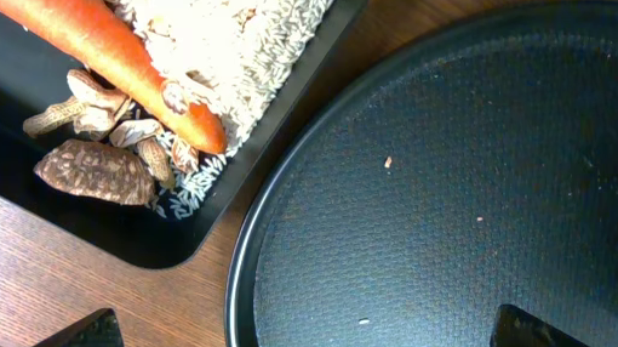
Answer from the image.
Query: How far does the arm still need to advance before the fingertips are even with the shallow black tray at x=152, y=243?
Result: about 0.103 m
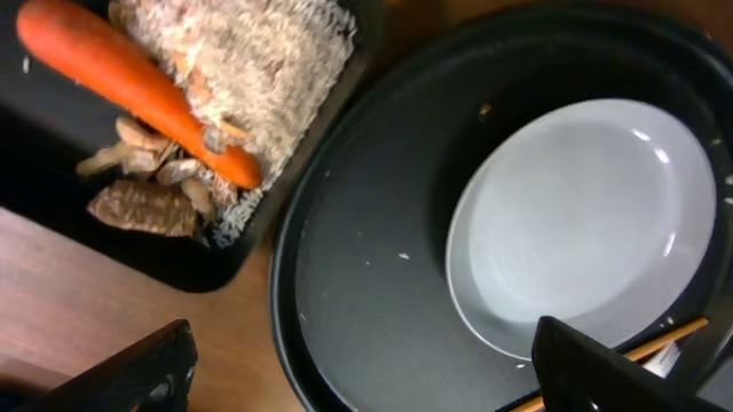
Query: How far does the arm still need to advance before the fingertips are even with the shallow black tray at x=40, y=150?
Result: about 0.129 m
